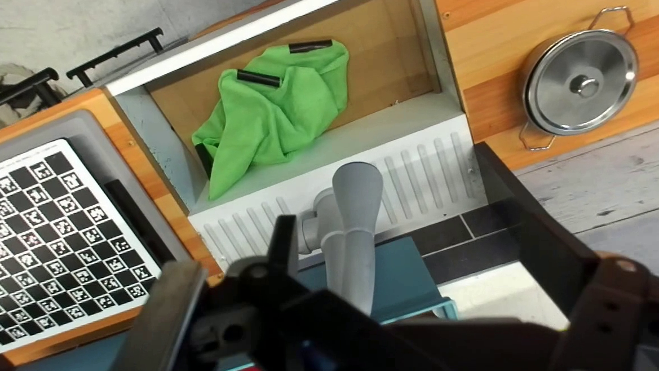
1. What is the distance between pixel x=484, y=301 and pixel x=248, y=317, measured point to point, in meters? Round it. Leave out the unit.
1.24
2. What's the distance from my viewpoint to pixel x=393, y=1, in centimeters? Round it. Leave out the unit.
45
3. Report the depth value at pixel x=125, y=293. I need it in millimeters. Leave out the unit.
474
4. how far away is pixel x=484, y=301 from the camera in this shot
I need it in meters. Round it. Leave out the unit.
1.22
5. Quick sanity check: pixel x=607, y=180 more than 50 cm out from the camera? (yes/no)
No
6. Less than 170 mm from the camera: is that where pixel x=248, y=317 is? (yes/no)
Yes
